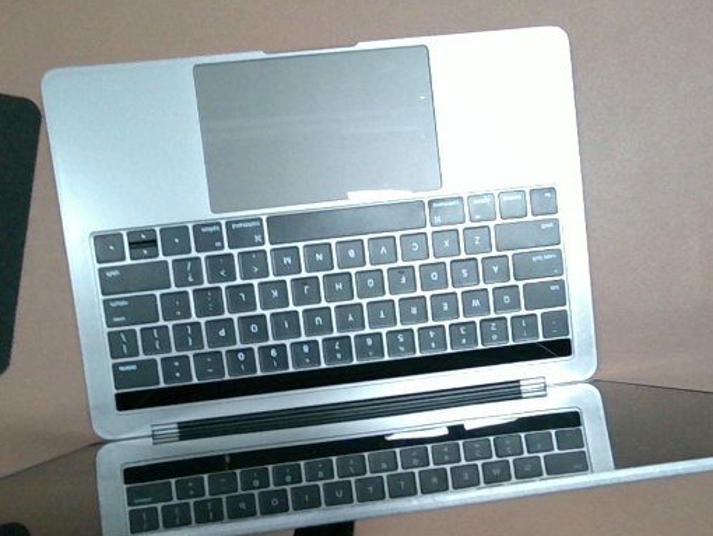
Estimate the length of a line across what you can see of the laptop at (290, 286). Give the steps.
Real size: about 30.1 cm
Edges: (76, 308), (587, 256)
Size in pixels = sqrt((587 - 76)^2 + (308 - 256)^2) = 514 px
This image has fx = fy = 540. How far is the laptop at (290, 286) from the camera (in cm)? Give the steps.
Depth = focal length * real size / size in pixels = 540 * 30.1 / 514 = 31.6 cm
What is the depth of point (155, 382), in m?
0.313
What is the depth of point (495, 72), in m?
0.316
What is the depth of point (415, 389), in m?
0.323
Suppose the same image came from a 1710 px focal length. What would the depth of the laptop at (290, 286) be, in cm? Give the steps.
Depth = focal length * real size / size in pixels = 1710 * 30.1 / 514 = 100.1 cm
